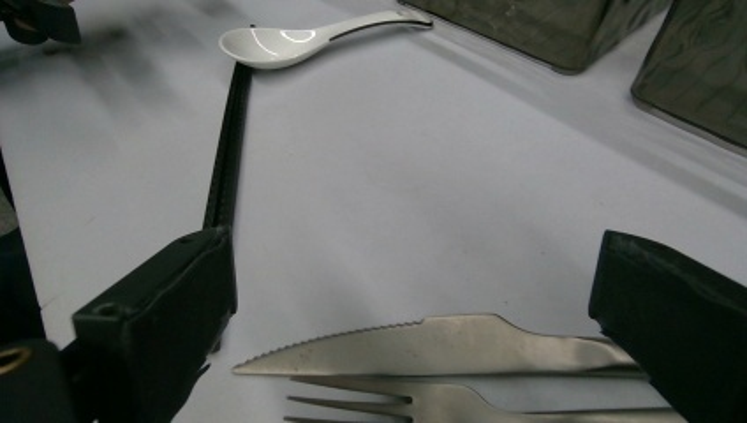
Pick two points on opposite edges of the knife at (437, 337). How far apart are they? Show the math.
Actual size ~ 1.9 cm
Edges: (437, 375), (438, 317)
Size in pixels = sqrt((438 - 437)**2 + (375 - 317)**2) = 58 px
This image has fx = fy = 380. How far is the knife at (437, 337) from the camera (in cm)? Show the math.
Depth = focal length * actual size / size in pixels = 380 * 1.9 / 58 = 12.4 cm
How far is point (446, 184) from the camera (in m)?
0.173
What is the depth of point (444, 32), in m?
0.244
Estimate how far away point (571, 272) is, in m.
0.141
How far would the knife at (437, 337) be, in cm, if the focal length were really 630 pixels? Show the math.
Depth = focal length * actual size / size in pixels = 630 * 1.9 / 58 = 20.6 cm
